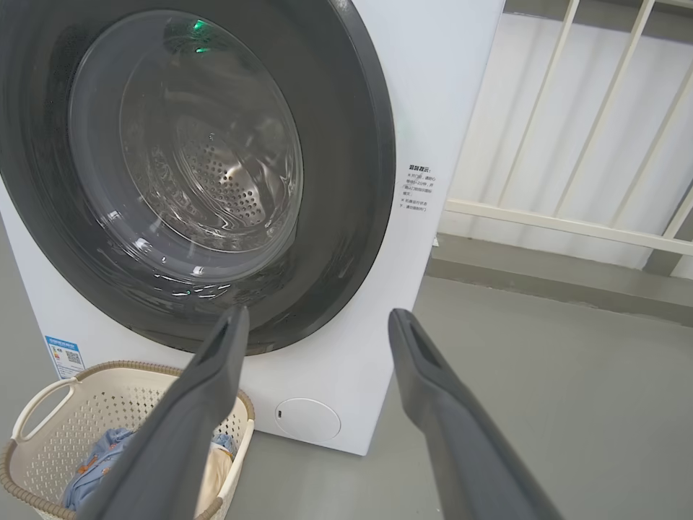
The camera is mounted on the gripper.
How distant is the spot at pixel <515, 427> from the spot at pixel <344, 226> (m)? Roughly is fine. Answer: ~0.61 meters.
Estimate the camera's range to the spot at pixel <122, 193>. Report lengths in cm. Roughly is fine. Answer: ~44 centimeters.
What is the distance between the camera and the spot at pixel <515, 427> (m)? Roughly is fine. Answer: ~0.72 meters.
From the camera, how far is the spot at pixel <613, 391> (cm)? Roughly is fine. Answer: ~87 centimeters.
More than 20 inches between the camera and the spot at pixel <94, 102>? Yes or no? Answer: No.
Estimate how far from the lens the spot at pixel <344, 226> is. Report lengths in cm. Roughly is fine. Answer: ~36 centimeters.
